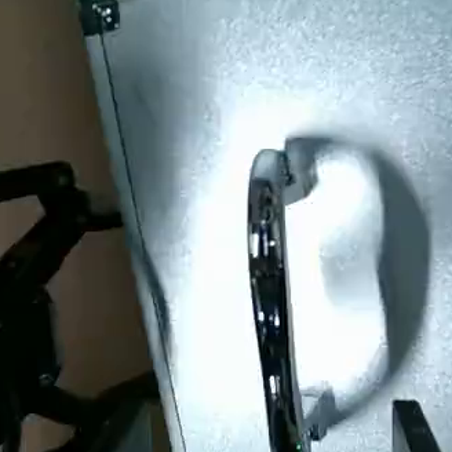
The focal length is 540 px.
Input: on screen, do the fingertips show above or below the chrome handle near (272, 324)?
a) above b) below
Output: b)
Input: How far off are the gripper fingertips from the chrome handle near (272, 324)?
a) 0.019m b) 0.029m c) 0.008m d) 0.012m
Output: b)
